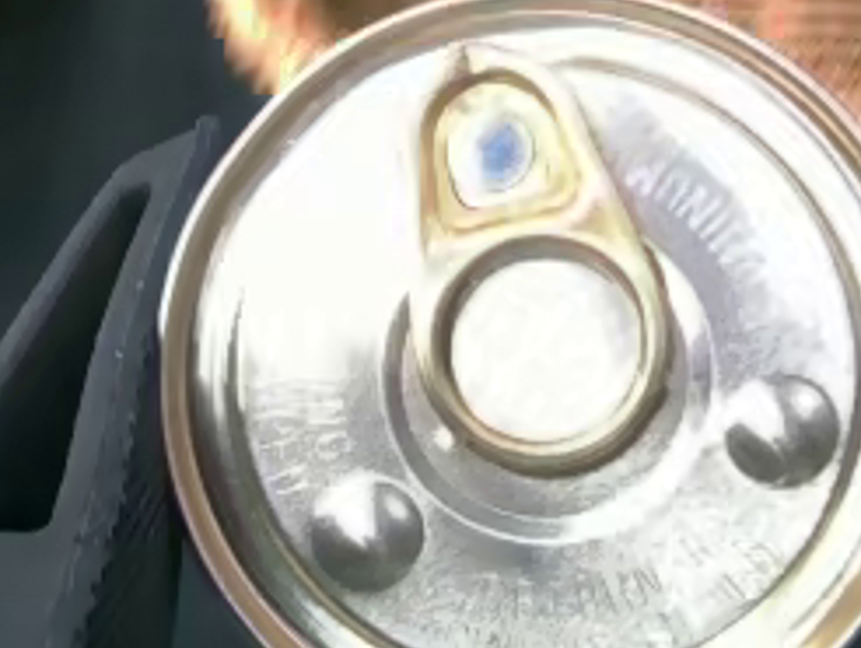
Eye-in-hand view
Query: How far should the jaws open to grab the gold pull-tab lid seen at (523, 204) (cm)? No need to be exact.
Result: around 2cm
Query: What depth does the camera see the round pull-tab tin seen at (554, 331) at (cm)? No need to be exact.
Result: around 10cm
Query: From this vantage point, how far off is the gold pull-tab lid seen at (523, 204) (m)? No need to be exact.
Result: around 0.10m
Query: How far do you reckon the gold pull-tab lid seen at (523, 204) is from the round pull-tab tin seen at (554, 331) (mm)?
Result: around 11mm
